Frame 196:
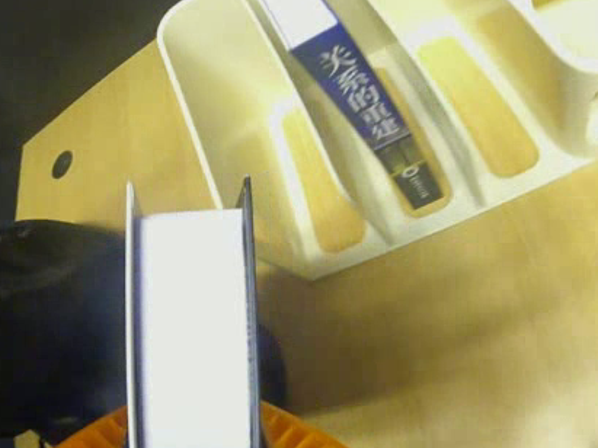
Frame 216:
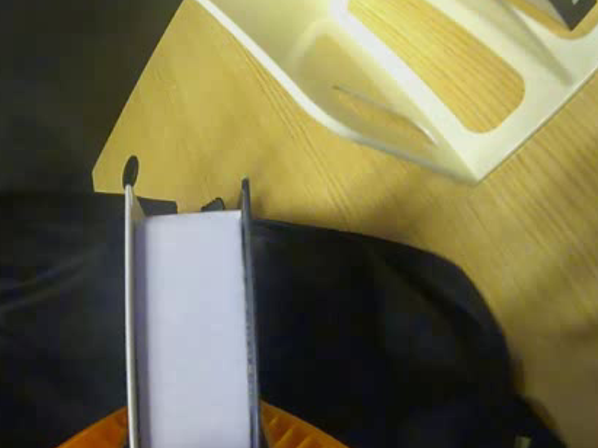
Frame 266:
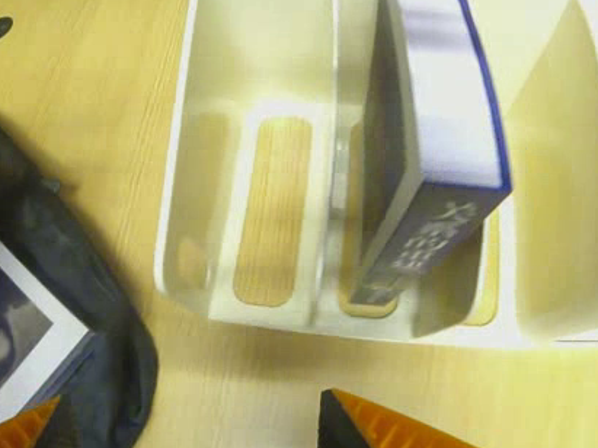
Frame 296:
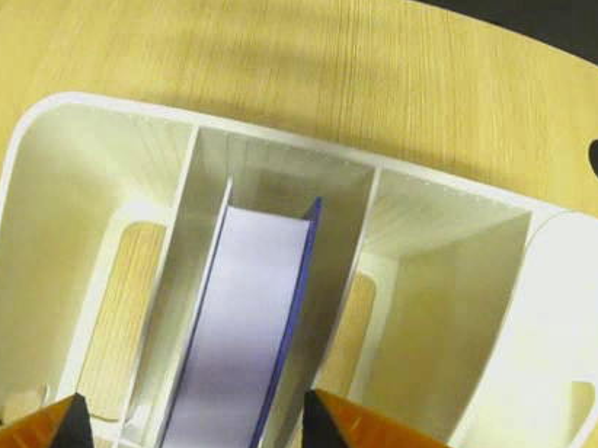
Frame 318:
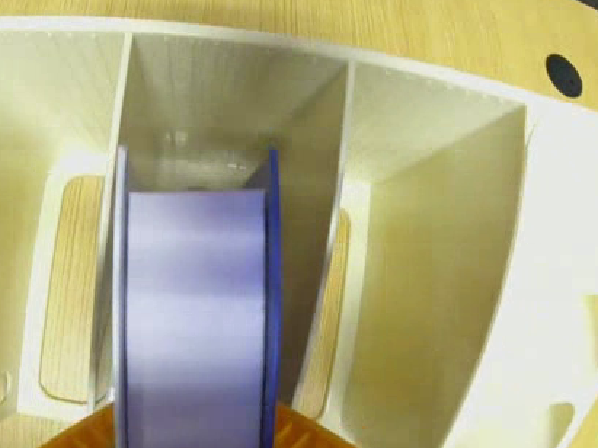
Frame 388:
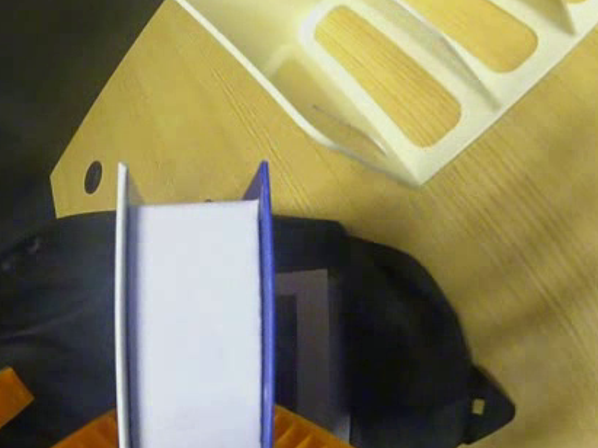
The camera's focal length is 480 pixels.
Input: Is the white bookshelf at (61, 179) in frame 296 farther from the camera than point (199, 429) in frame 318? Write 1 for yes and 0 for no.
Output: 1
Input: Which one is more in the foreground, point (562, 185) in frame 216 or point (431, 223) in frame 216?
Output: Point (562, 185) in frame 216
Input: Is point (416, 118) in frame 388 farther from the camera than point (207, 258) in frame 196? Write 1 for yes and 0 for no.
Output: 1
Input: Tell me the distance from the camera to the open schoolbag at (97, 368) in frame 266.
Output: ~29.7 cm
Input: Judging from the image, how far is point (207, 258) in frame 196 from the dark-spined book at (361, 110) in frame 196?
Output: ~16.0 cm
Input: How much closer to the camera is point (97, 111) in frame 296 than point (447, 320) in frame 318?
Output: 3.7 cm
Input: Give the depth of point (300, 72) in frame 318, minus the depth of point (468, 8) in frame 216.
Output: -8.6 cm
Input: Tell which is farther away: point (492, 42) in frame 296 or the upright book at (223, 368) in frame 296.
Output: Point (492, 42) in frame 296
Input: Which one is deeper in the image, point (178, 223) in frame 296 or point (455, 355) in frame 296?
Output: Point (455, 355) in frame 296
